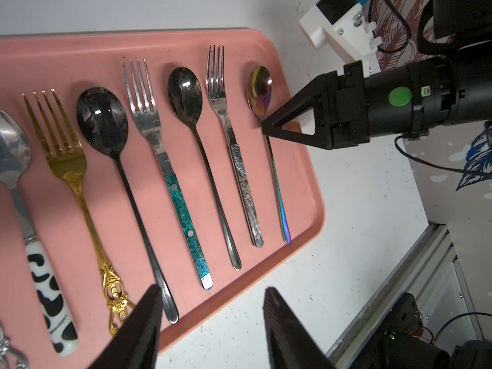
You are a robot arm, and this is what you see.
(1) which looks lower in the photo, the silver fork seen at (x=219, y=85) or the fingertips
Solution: The fingertips
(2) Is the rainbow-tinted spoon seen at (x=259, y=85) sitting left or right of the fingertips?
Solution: Right
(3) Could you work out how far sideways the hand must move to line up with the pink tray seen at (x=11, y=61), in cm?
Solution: 16.6 centimetres left
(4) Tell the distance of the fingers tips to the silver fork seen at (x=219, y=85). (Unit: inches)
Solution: 8.7 inches
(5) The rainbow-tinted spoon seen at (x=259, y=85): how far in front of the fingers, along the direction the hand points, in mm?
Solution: 224 millimetres
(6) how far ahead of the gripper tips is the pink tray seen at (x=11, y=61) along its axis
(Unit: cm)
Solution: 13.2 centimetres
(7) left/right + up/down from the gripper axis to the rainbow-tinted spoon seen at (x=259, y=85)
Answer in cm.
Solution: 5.6 centimetres right; 5.8 centimetres up
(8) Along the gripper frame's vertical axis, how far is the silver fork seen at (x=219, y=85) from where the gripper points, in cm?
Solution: 5.9 centimetres up
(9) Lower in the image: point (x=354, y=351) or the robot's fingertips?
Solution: Point (x=354, y=351)
